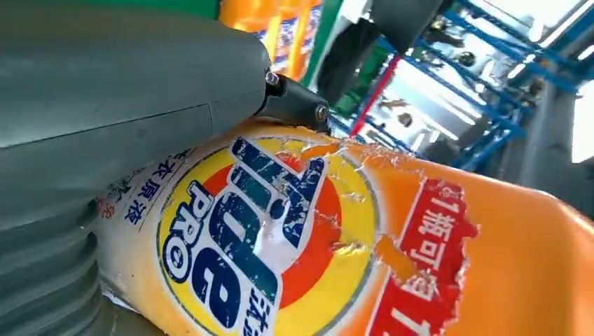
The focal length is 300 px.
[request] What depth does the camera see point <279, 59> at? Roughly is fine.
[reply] 49 centimeters.
